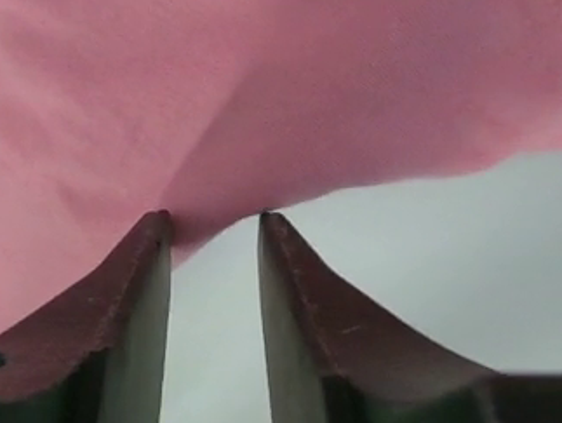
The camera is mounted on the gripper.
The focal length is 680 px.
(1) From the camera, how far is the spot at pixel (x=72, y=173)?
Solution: roughly 19.3 cm
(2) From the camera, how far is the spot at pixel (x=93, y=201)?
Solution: roughly 19.7 cm
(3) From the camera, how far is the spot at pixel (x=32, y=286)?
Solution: roughly 22.9 cm
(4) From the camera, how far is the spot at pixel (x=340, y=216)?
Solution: roughly 19.8 cm
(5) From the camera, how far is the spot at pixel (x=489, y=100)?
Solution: roughly 16.4 cm
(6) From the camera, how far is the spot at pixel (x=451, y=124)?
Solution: roughly 16.8 cm
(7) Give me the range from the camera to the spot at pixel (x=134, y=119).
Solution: roughly 18.0 cm
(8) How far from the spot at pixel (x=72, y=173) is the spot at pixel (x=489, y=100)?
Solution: roughly 11.4 cm
